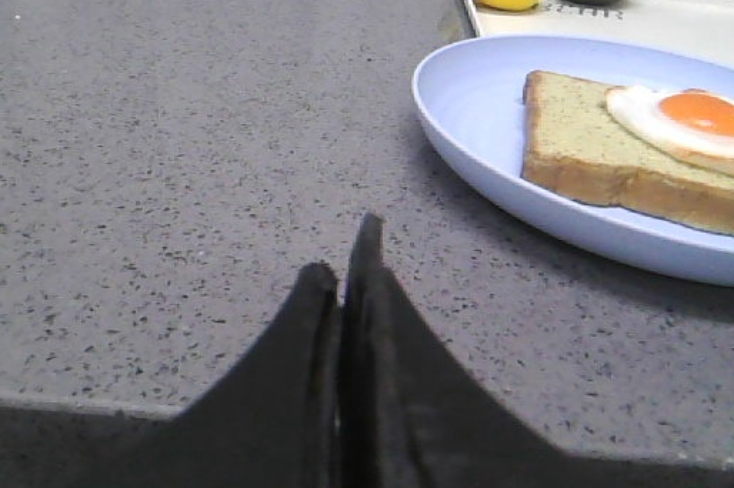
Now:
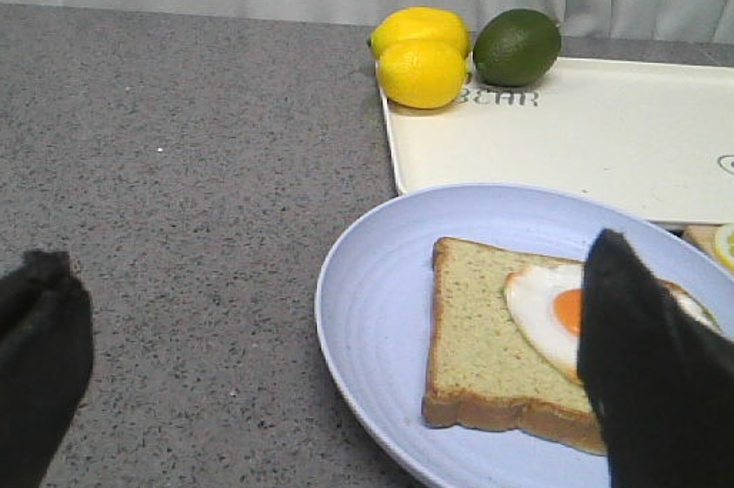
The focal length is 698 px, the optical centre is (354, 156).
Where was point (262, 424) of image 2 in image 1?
[355, 185]
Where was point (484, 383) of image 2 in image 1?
[587, 155]
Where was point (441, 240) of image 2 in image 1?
[535, 72]
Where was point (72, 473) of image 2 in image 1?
[171, 194]
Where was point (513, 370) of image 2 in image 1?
[617, 150]
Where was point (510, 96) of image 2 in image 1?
[593, 11]
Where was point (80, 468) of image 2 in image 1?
[180, 192]
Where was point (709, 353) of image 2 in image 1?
on the gripper
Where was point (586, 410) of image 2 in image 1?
[695, 181]
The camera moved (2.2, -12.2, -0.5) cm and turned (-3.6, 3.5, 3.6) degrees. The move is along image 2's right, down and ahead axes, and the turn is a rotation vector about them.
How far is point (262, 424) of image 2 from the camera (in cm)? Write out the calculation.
Match in image 1: (355, 185)
Lens distortion: small
Without the rotation = (355, 185) rotated by (3.6, -3.5, -3.6) degrees = (313, 142)
Shift in y = 142 - 424 = -282 px
Pixels from centre = 142 - 156 = -14 px
Depth = (focal length * move down - pixels from centre * move ahead) / shift = (698 * (-12.2) - (-14) * (-0.5)) / (-282) = (-8515.6 - 7) / (-282) = -8522.6 / (-282) = 30.2 cm
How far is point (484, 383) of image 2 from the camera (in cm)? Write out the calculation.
Match in image 1: (587, 155)
Lens distortion: small
Without the rotation = (587, 155) rotated by (3.6, -3.5, -3.6) degrees = (539, 98)
Shift in y = 98 - 383 = -285 px
Pixels from centre = 98 - 156 = -58 px
Depth = (focal length * move down - pixels from centre * move ahead) / shift = (698 * (-12.2) - (-58) * (-0.5)) / (-285) = (-8515.6 - 29) / (-285) = -8544.6 / (-285) = 30.0 cm
